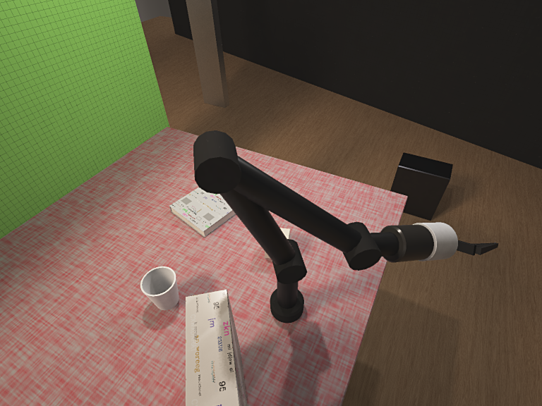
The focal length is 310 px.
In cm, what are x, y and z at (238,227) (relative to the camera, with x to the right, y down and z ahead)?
(-8.8, 6.5, 83.9)

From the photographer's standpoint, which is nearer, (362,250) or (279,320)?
(362,250)

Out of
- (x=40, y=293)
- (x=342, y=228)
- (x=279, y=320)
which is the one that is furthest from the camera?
(x=40, y=293)

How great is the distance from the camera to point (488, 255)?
1.674m

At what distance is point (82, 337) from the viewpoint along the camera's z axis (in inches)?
24.90

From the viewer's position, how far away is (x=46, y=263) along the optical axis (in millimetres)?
767

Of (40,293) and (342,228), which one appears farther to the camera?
(40,293)

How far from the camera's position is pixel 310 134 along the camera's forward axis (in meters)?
2.603

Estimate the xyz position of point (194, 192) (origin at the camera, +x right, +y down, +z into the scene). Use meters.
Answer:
(-0.222, -0.032, 0.912)

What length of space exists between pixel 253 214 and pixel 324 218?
102 millimetres

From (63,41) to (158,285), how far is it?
2.222 feet

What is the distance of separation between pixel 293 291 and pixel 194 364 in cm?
24.7

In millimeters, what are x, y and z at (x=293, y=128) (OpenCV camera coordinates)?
(190, -638, 2683)

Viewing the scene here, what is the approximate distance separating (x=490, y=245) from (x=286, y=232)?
0.407 meters

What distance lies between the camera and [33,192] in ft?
2.845

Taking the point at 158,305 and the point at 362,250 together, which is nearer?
the point at 362,250

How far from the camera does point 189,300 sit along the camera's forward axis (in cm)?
44.6

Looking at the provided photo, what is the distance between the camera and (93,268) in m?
0.754

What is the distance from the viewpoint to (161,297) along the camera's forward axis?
2.032ft

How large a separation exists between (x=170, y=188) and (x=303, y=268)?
0.588 meters

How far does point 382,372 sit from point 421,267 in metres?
0.606

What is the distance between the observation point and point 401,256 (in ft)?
1.695

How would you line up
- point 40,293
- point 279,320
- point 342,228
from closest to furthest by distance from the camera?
point 342,228, point 279,320, point 40,293
